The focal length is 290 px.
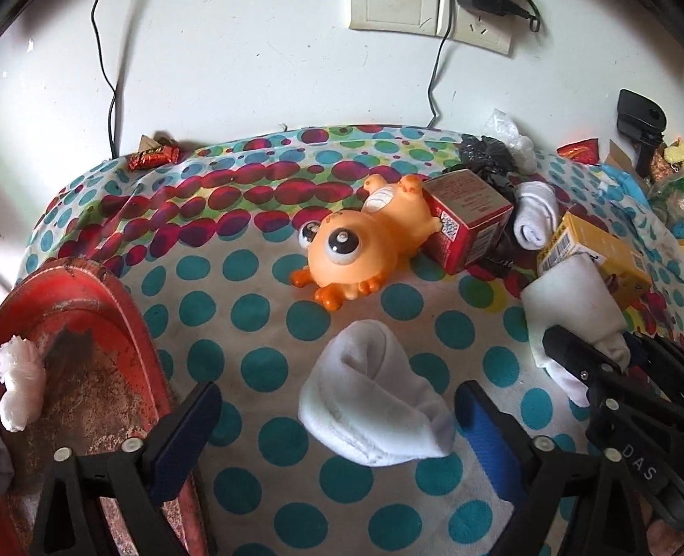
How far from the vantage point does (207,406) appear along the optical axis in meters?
0.090

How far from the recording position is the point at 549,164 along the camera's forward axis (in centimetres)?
27.5

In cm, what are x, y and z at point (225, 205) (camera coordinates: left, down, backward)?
(9.3, -6.0, -21.4)

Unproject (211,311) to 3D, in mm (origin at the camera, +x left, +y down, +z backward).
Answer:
(78, 19, -158)

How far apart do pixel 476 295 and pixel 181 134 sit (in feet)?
1.105

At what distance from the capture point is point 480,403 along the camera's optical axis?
87mm

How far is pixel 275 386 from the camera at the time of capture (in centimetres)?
13.4

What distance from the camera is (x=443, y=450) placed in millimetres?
79

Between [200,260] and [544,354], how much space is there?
22.9 centimetres

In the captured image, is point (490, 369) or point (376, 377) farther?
point (490, 369)

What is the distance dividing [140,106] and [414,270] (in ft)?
1.097

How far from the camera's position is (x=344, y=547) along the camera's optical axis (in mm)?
87

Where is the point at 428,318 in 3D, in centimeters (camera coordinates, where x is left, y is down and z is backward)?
(-4.9, 2.3, -15.6)

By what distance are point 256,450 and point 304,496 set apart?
32 millimetres

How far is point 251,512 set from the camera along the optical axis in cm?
9.6

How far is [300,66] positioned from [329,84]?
3.6 cm

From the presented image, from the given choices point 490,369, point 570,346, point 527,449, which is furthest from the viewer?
point 490,369

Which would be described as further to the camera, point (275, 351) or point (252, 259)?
point (252, 259)

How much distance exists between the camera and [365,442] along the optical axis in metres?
0.085

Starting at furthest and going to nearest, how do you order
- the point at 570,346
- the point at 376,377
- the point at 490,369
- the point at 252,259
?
the point at 252,259, the point at 490,369, the point at 570,346, the point at 376,377

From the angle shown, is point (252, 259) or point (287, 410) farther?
point (252, 259)

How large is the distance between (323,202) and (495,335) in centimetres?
15.0

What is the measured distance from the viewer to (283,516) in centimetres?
9.6
